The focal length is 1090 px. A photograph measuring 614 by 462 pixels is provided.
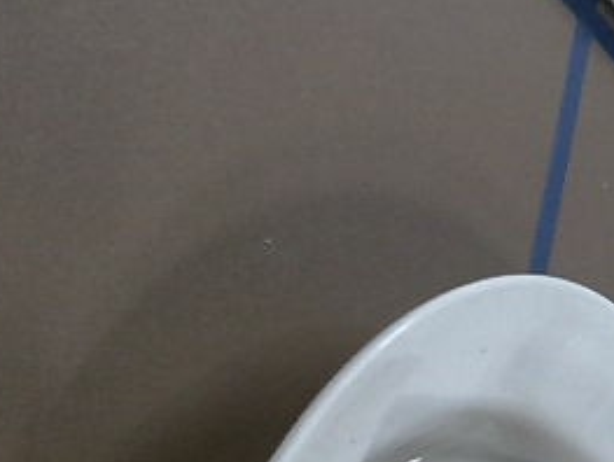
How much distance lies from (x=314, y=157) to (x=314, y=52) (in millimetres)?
24

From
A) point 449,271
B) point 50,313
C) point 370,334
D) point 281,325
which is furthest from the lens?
point 449,271

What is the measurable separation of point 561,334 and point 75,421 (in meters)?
0.121

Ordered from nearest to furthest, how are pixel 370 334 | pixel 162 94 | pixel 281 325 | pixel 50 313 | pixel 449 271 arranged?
pixel 50 313
pixel 162 94
pixel 281 325
pixel 370 334
pixel 449 271

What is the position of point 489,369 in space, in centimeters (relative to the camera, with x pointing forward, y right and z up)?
(24.9, 4.2, -3.2)

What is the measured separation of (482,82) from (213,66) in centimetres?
9.9

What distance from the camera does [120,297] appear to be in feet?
0.689

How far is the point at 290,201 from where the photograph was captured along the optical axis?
244 mm

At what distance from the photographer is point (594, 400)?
0.927ft

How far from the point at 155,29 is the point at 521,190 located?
13.4 cm

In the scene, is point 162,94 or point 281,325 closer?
point 162,94

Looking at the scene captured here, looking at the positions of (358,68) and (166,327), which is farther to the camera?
(358,68)

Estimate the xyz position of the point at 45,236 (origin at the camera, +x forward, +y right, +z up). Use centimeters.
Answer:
(19.9, -4.7, -0.1)

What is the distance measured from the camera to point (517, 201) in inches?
12.25

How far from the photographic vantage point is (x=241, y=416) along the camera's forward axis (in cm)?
23.0

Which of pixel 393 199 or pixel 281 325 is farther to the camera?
pixel 393 199

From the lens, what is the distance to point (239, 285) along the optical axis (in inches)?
9.12

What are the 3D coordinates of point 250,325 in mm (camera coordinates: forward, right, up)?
(233, -12, -20)

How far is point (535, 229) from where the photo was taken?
1.043 ft

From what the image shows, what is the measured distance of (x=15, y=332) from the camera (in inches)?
7.61

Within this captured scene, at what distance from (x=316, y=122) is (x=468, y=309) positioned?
0.057 m

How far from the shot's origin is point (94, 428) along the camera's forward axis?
204 mm
